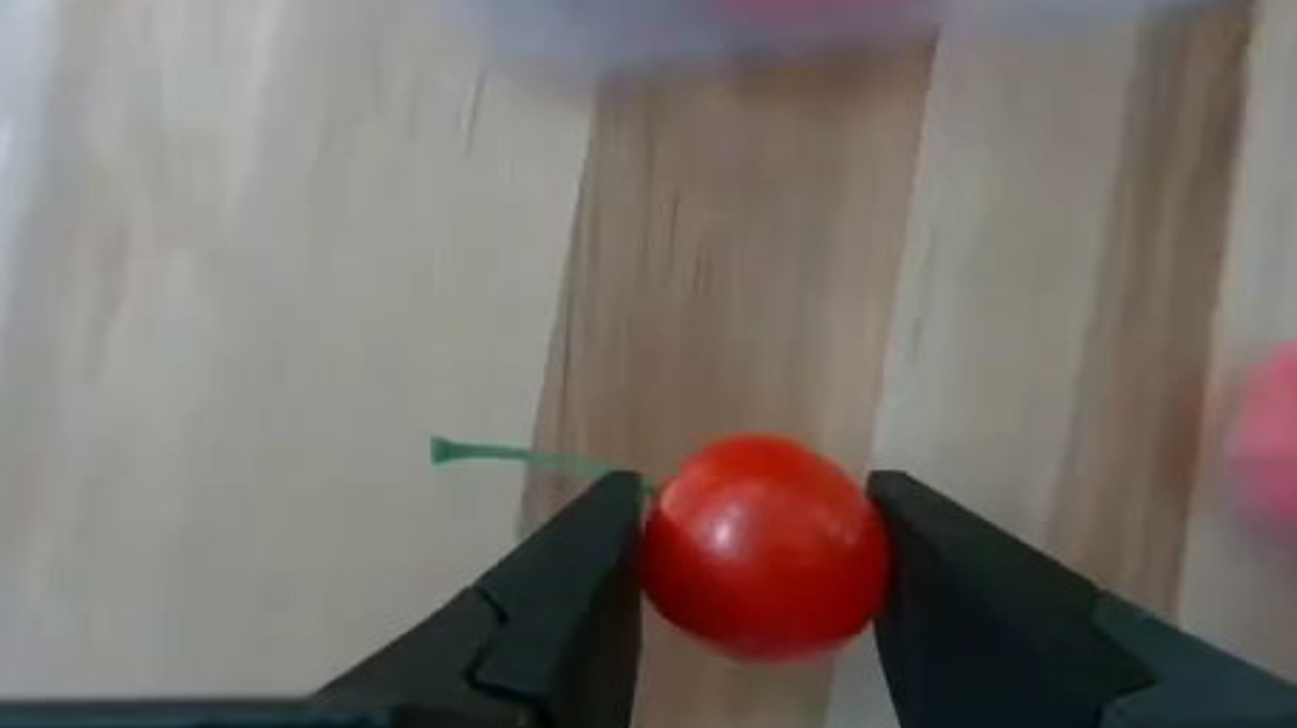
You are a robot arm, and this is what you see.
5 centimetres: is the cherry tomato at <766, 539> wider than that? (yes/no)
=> No.
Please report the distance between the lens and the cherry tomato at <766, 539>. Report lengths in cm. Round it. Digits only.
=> 9
